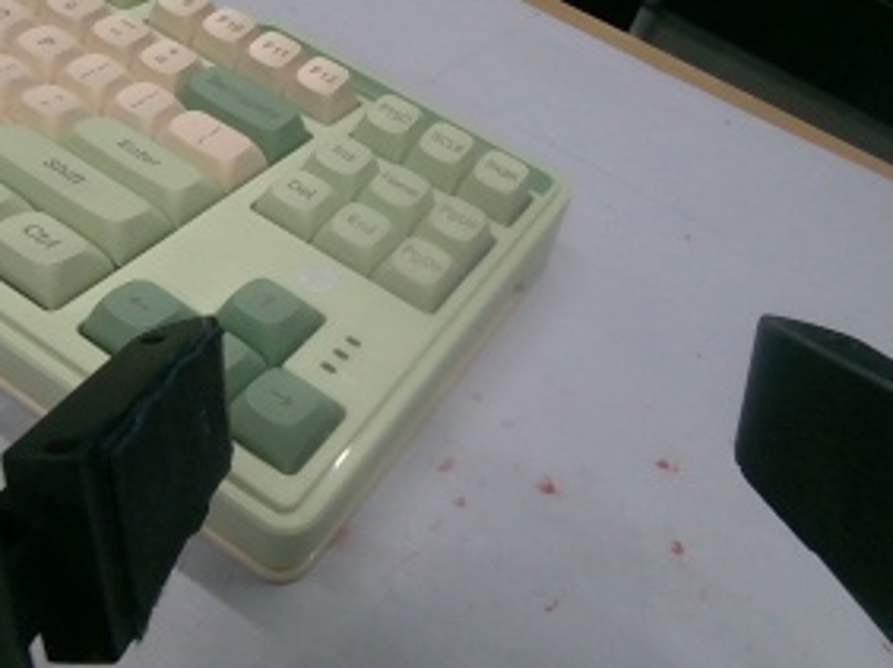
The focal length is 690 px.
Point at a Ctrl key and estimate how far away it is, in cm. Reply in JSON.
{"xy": [42, 258], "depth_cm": 14.8}
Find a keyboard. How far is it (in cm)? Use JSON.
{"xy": [83, 159], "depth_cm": 17.7}
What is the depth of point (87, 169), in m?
0.169
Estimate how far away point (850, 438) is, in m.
0.081
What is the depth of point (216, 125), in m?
0.192
